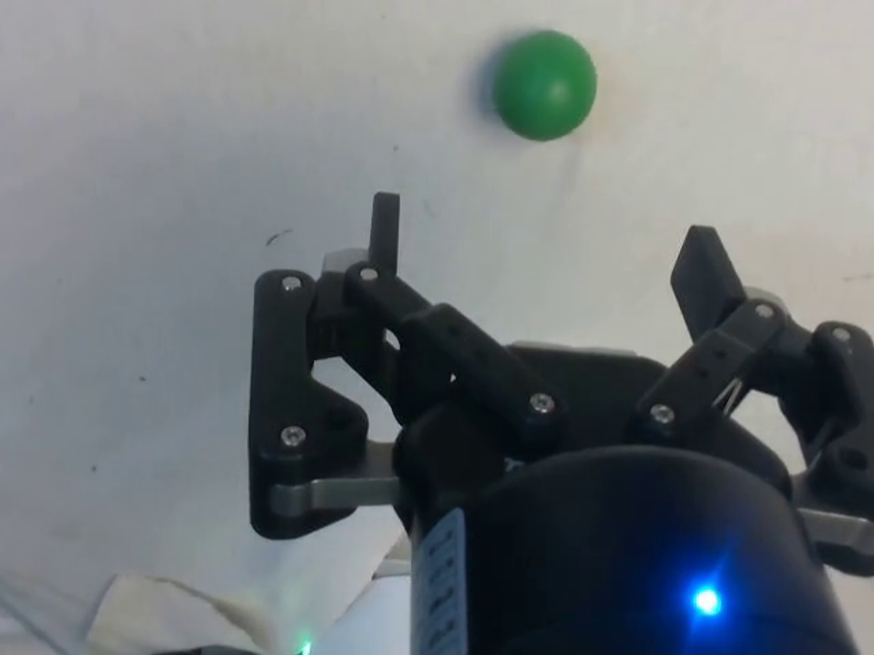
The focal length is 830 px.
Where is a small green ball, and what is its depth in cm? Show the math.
Pixel: (544, 83)
Edge pixels: (502, 64), (591, 109)
Apparent size = √((591 − 502)² + (109 − 64)²) = 100 px
Physical size ≈ 4.1 cm
Depth = focal length × physical size / apparent size = 830 × 4.1 / 100 = 34.0 cm
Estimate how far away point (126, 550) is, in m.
0.579
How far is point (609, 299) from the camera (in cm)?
44.4
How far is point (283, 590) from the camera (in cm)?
60.4
